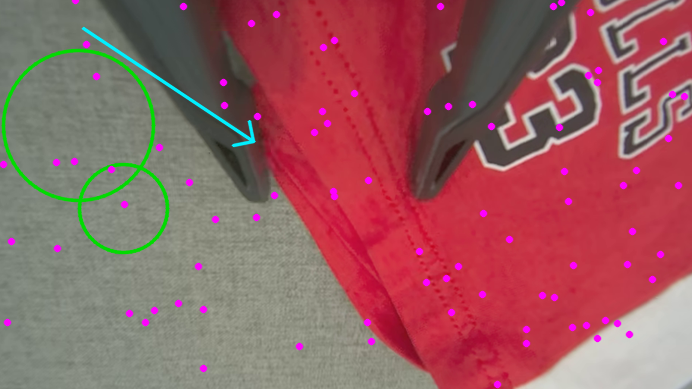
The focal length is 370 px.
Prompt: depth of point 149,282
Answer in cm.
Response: 12.4 centimetres

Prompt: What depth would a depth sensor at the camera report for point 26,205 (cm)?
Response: 11.0 centimetres

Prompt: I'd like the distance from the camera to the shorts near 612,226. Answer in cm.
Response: 12.6 centimetres

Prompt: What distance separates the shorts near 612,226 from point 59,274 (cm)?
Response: 18.6 centimetres

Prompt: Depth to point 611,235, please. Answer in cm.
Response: 12.7 centimetres

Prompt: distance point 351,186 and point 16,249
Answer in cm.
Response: 10.6 centimetres

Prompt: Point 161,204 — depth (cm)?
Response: 11.3 centimetres

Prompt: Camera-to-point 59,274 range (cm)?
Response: 12.0 centimetres

